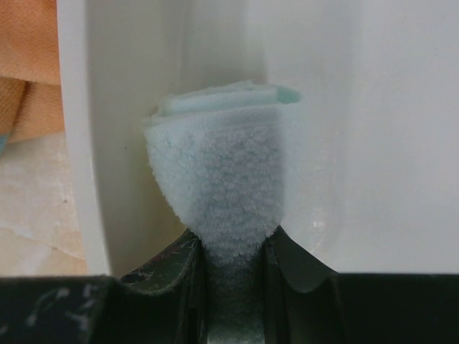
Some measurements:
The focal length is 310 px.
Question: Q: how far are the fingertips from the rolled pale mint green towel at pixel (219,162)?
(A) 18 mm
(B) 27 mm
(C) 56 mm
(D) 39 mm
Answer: C

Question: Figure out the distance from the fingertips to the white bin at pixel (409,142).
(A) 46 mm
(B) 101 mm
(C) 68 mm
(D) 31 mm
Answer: B

